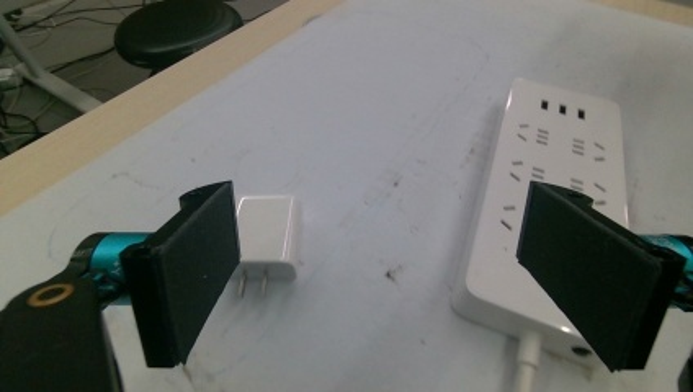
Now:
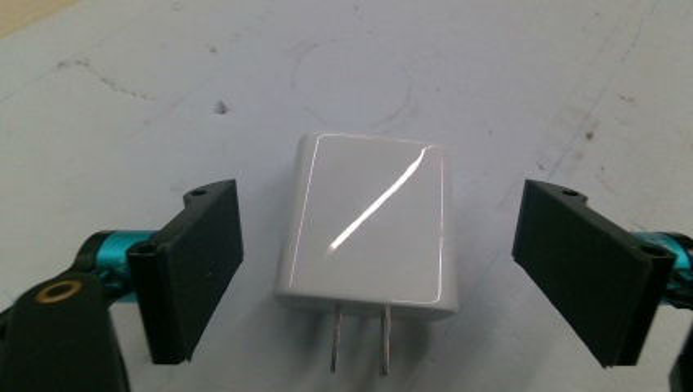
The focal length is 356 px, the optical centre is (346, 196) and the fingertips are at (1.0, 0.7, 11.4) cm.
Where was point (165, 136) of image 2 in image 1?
[168, 207]
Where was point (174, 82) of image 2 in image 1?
[172, 179]
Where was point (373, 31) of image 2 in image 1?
[281, 140]
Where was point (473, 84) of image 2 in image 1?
[334, 163]
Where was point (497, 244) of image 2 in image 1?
[335, 243]
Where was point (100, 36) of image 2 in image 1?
[133, 159]
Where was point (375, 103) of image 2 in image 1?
[278, 179]
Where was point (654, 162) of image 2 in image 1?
[430, 194]
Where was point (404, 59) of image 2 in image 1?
[297, 154]
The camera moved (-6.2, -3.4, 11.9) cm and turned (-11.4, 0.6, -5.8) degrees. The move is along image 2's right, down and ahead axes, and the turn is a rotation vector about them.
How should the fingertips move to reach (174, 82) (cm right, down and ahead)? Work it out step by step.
Same point in image 1: (172, 179)
Lens distortion: small
Without the rotation = (172, 179) rotated by (11.4, -0.6, 5.8) degrees = (168, 87)
Shift in x = 168 - 174 = -6 px, too small to triangulate
Depth by eye: about 14.3 cm
Right of the camera = (x - centre x) * depth / focal length = (174 - 346) * 14.3 / 356 = -6.9 cm
Down from the camera = (y - centre y) * depth / focal length = (82 - 196) * 14.3 / 356 = -4.6 cm
From the fingertips = (right, down, depth) - fingertips = (-6.9, -4.6, 14.3) - (1.0, 0.7, 11.4) = (-7.9, -5.3, 2.9) cm
Between the fingers? no
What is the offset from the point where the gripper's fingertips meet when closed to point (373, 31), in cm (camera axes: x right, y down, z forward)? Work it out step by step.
Same point in image 1: (281, 140)
Lens distortion: small
Without the rotation = (281, 140) rotated by (11.4, -0.6, 5.8) degrees = (283, 57)
Shift in x = 283 - 373 = -90 px
Pixels from centre = 283 - 346 = -63 px
Depth = (focal length * move right - pixels from centre * move ahead) / shift = (356 * (-6.2) - (-63) * 11.9) / (-90) = (-2207.2 - (-749.7)) / (-90) = -1457.5 / (-90) = 16.2 cm
Right of the camera = (x - centre x) * depth / focal length = (373 - 346) * 16.2 / 356 = 1.2 cm
Down from the camera = (y - centre y) * depth / focal length = (31 - 196) * 16.2 / 356 = -7.5 cm
From the fingertips = (right, down, depth) - fingertips = (1.2, -7.5, 16.2) - (1.0, 0.7, 11.4) = (0.2, -8.2, 4.8) cm
Between the fingers? no
